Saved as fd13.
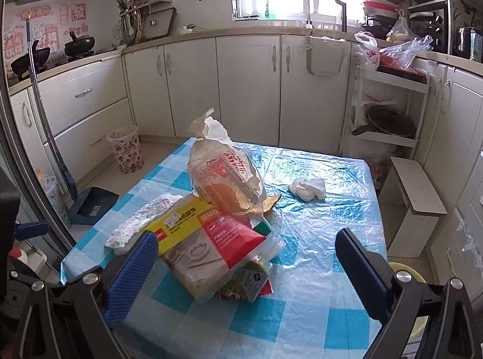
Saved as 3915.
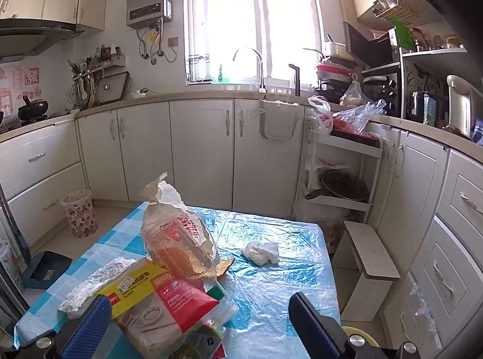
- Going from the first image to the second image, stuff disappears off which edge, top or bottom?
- Bottom.
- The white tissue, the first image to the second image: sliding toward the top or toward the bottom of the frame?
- Toward the bottom.
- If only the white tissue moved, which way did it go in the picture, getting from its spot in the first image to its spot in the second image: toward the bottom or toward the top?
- Toward the bottom.
